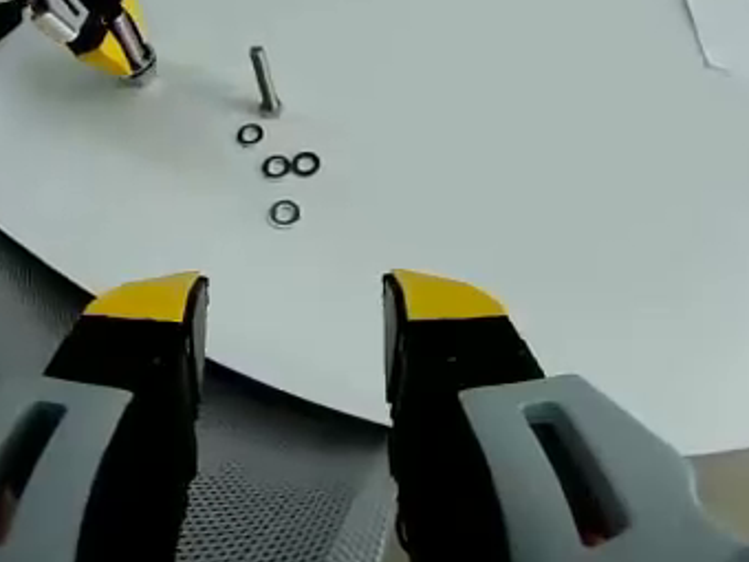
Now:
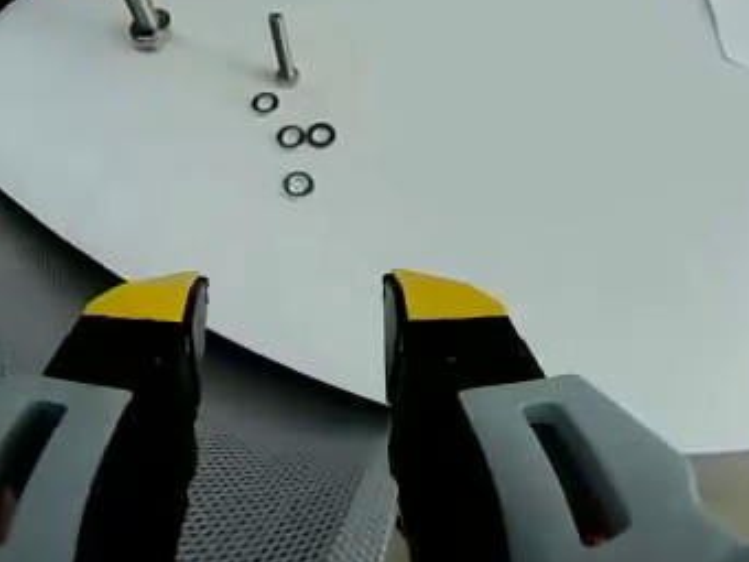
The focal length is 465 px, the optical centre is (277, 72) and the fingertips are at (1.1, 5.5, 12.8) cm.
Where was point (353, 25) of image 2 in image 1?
[335, 53]
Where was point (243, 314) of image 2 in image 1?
[239, 338]
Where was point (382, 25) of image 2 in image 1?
[363, 52]
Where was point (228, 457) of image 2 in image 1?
[224, 476]
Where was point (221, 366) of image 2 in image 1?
[217, 391]
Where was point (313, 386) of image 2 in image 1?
[308, 409]
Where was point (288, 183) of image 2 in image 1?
[274, 212]
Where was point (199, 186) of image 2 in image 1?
[187, 216]
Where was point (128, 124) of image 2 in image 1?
[117, 158]
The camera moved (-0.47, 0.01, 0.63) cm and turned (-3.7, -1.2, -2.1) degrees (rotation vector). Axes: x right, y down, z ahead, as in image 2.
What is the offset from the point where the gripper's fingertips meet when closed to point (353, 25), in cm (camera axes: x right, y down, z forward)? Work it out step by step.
Same point in image 1: (335, 53)
Lens distortion: small
Corrected for the turn = (335, 53) rotated by (3.7, 1.2, 2.1) degrees = (346, 25)
Disparity in x = 346 - 353 = -7 px, too small to triangulate
Depth by eye ≈ 36.2 cm
Right of the camera = (x - centre x) × depth / focal length = (353 - 277) × 36.2 / 465 = 5.9 cm
Down from the camera = (y - centre y) × depth / focal length = (25 - 72) × 36.2 / 465 = -3.7 cm
Offset = (right, down, depth) - fingertips = (5.9, -3.7, 36.2) - (1.1, 5.5, 12.8) = (4.8, -9.2, 23.4) cm
Between the fingers? no
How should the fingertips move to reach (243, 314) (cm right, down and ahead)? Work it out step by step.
Same point in image 1: (239, 338)
Lens distortion: too large to triangulate
Depth by eye ≈ 23.0 cm
Right of the camera ≈ -1.9 cm
Down from the camera ≈ 13.3 cm
Offset = (right, down, depth) - fingertips = (-1.9, 13.3, 23.0) - (1.1, 5.5, 12.8) = (-3.0, 7.8, 10.2) cm
Between the fingers? no
